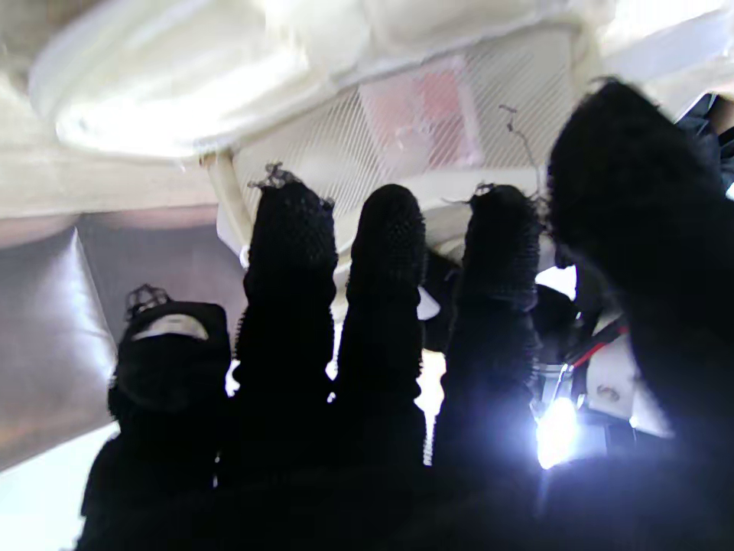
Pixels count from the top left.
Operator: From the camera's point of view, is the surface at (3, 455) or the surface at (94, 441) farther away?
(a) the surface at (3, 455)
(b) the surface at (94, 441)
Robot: (b) the surface at (94, 441)
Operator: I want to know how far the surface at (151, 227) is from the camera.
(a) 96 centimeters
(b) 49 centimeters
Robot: (b) 49 centimeters
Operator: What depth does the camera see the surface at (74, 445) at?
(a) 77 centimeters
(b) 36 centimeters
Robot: (b) 36 centimeters
